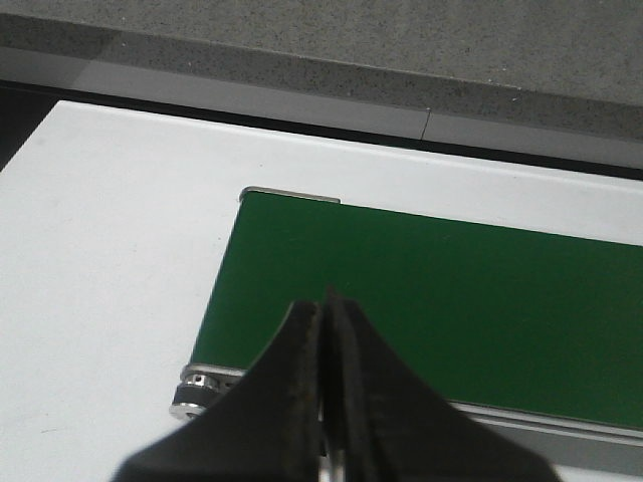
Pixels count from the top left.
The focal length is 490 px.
As far as I can tell, the point at [391, 214] is 392 millimeters from the camera.
The distance between the camera and the point at [197, 44] comes out to 495 millimeters.
Along the camera's viewing axis, the point at [143, 347] is 370 millimeters out.
Seen from the camera, the point at [464, 39] lies at a depth of 545 millimeters.
As the crow flies, the point at [153, 223] to the point at [197, 44] is 186 millimeters.
In this photo, of the point at [610, 330] and the point at [153, 223], the one closer to the camera is the point at [610, 330].
The Euclidean distance from the point at [487, 419] to the point at [464, 39] measures 406 millimeters.
Measured point to point, the point at [143, 347] and the point at [610, 330] are 331 millimeters apart.
